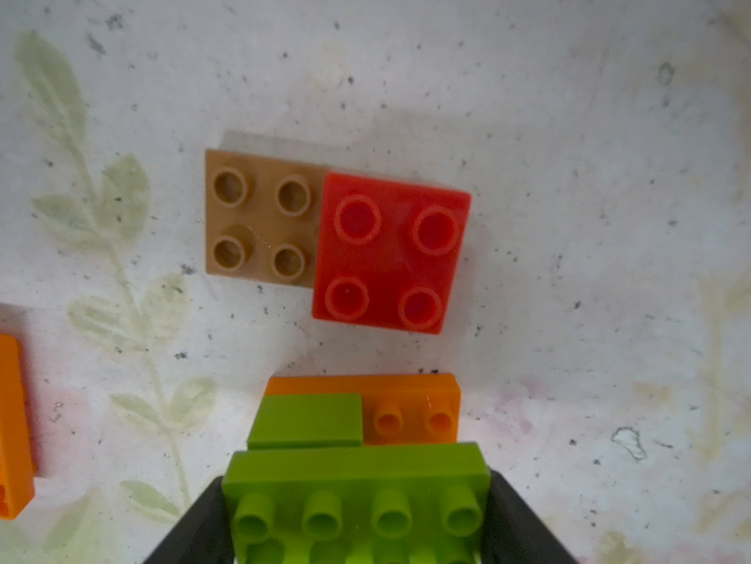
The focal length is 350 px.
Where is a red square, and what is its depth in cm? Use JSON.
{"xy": [394, 225], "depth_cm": 7.4}
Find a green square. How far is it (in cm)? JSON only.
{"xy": [295, 420], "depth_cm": 10.2}
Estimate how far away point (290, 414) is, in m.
0.104
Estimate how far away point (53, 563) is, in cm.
15.1
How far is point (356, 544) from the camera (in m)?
0.087
